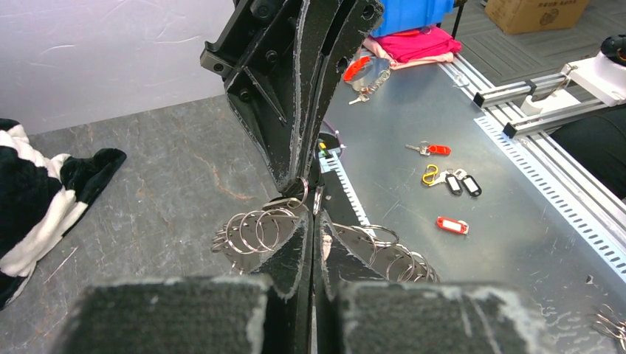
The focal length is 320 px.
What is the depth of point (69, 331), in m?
0.03
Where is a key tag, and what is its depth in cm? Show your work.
Location: (452, 225)
Opposite edges: (436, 222), (468, 229)
Apparent span = sqrt((468 - 436)^2 + (229 - 222)^2) = 33 px
Real span: about 5.4 cm
Depth = focal length * real span / apparent span = 320 * 5.4 / 33 = 52.4 cm
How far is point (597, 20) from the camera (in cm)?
270.2
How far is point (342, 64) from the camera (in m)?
0.19
